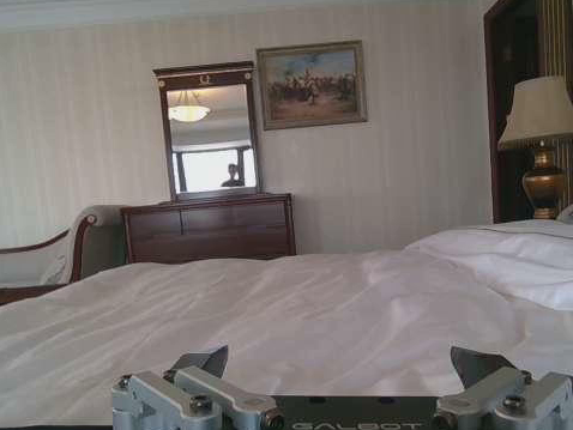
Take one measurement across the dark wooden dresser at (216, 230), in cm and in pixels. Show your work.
Physical size ~ 112.1 cm
Opposite edges: (128, 240), (291, 223)
Size in pixels = sqrt((291 - 128)**2 + (240 - 223)**2) = 164 px
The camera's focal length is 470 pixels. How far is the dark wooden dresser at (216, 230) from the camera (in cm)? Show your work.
Depth = focal length * physical size / size in pixels = 470 * 112.1 / 164 = 321.3 cm
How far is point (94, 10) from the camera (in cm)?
350.8
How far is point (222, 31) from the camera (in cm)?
355.6
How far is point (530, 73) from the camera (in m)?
3.44
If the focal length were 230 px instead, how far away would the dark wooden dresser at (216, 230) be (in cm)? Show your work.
Depth = focal length * physical size / size in pixels = 230 * 112.1 / 164 = 157.2 cm
